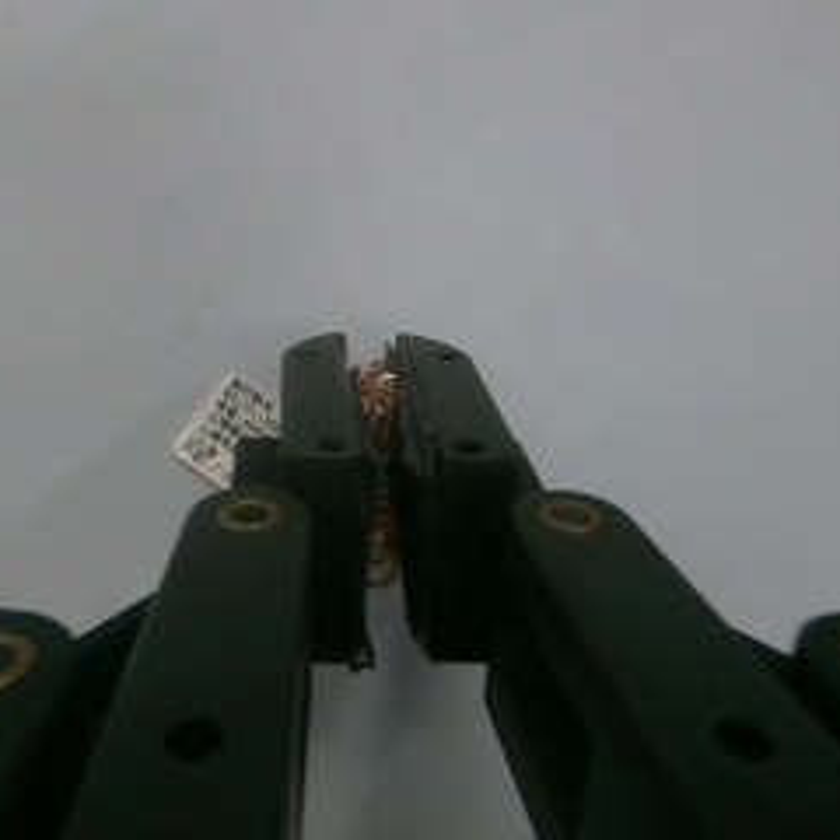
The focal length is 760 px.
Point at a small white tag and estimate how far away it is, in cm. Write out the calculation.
Pixel: (239, 414)
Edge pixels: (199, 472), (260, 391)
Size in the image = √((260 - 199)² + (472 - 391)²) = 101 px
Actual size ≈ 1.5 cm
Distance from the camera = focal length × actual size / size in the image = 760 × 1.5 / 101 = 11.3 cm
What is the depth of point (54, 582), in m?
0.106
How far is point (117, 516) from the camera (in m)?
0.109
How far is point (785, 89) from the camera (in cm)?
13.5
